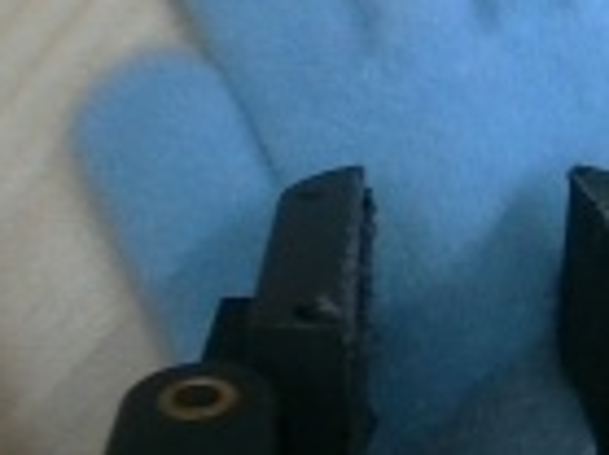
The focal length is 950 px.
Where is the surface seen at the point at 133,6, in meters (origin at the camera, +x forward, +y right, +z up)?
(0.126, -0.022, 0.029)

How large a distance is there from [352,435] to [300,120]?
52 millimetres

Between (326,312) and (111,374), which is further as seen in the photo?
(111,374)

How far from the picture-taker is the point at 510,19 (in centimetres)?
11.8

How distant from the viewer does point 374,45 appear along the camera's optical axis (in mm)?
120

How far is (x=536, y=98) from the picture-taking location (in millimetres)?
117

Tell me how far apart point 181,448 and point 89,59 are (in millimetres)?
73

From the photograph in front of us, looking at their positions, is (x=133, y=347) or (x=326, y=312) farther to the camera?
(x=133, y=347)

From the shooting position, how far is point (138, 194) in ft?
0.389

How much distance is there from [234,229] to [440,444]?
0.036m

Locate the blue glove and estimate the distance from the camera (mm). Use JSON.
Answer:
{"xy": [466, 80], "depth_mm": 117}

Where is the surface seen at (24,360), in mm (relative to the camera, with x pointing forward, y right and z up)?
(117, -33, -16)

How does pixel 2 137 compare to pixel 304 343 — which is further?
pixel 2 137

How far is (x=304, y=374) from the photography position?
0.238 feet

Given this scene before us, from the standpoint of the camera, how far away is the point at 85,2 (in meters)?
0.126

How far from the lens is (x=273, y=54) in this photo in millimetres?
122

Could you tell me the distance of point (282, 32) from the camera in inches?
4.87

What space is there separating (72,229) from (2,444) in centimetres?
2.6
